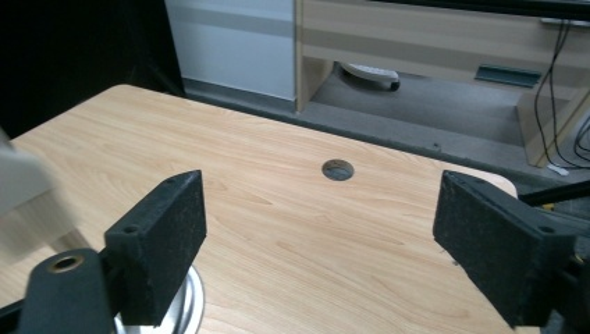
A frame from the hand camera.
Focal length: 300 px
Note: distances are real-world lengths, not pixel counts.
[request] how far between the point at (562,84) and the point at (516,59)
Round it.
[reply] 19 cm
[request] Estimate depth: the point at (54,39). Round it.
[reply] 113 cm
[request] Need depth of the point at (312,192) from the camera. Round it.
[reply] 43 cm
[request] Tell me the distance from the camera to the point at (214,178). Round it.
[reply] 45 cm
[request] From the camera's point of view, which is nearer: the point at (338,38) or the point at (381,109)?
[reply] the point at (338,38)
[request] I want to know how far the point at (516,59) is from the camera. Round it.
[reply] 114 cm
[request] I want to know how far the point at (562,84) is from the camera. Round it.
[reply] 113 cm
